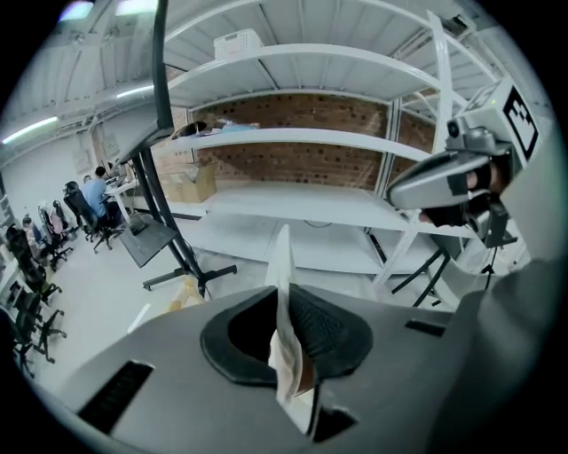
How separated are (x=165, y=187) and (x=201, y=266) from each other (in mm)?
744

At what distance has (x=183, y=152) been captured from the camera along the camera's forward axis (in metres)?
1.281

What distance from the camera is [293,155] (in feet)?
3.845

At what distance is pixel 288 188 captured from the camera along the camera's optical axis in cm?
109.2

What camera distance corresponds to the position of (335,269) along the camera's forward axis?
0.956 metres

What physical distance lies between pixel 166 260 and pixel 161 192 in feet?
3.372

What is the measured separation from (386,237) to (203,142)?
5.752ft

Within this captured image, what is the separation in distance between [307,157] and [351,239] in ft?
2.876

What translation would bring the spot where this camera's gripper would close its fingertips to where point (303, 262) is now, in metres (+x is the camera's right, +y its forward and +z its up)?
(0.152, 0.877, -0.246)

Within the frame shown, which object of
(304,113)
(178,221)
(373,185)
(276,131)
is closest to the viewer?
(276,131)

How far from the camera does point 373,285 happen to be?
95.9 cm

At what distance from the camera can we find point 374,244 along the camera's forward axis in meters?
1.220

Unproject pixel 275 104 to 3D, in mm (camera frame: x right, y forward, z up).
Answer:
(-63, 938, 1043)

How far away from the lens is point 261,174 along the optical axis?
51.81 inches

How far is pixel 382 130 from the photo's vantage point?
88.5 cm

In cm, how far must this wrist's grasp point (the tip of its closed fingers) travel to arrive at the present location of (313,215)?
67.3

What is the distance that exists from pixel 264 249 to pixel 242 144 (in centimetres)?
103.3

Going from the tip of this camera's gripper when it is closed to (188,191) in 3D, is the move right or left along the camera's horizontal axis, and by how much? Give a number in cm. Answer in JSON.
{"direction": "left", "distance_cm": 65.2}

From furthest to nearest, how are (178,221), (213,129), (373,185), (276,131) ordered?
1. (178,221)
2. (373,185)
3. (213,129)
4. (276,131)

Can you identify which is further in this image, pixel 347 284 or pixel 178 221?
pixel 178 221

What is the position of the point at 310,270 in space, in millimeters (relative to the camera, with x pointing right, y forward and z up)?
(237, 1116, -404)

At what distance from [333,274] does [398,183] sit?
3.712ft

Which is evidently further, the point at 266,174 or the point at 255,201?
the point at 266,174

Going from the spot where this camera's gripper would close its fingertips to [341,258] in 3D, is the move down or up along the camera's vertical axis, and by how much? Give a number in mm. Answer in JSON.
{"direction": "down", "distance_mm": 227}

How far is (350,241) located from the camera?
1.168 meters

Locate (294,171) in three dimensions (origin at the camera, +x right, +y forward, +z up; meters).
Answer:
(0.110, 1.249, 0.507)

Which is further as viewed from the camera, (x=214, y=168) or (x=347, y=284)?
(x=347, y=284)
